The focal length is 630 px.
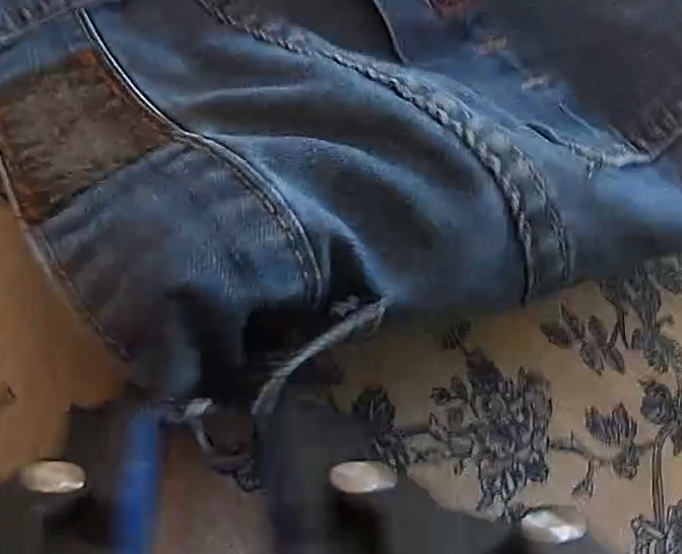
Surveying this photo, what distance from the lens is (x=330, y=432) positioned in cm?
9.6

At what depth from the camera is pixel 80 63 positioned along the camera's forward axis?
0.15 m

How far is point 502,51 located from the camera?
0.18 m

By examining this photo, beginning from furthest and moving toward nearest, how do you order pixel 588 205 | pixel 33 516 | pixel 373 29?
pixel 373 29 → pixel 588 205 → pixel 33 516

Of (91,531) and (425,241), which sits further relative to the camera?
(425,241)

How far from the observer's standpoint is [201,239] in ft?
0.37

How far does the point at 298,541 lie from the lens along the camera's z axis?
75 millimetres

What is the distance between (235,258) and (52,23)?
107mm

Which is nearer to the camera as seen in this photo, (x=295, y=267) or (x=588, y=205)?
(x=295, y=267)

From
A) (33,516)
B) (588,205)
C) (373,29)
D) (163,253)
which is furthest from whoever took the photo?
(373,29)

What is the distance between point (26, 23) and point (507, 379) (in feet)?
0.56

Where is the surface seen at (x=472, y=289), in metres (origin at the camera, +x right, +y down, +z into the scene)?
(0.028, 0.003, 0.132)

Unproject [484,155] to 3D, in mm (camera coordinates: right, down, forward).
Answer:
(32, -26, 134)

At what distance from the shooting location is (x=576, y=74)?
173 millimetres

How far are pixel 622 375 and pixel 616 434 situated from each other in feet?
0.06

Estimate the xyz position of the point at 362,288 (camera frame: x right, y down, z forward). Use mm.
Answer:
(4, 2, 119)

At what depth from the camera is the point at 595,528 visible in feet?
0.44

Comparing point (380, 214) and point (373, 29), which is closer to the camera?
point (380, 214)

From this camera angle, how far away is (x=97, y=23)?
160 mm

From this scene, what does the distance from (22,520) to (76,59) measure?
0.13m

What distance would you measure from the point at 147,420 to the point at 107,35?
4.63 inches

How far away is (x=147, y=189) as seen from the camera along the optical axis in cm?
12.0
